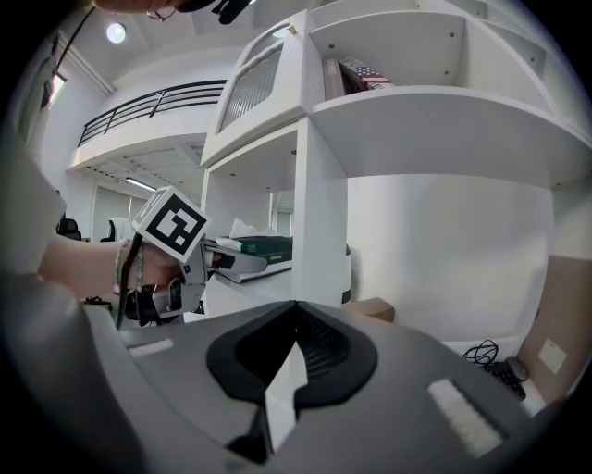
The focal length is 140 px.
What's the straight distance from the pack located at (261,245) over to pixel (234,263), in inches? 2.5in
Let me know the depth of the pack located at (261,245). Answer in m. 0.243m
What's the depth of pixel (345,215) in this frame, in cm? 30.9cm
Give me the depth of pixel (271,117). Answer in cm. 16.3cm
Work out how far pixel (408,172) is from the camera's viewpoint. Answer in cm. 26.7cm
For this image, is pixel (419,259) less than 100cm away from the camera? yes
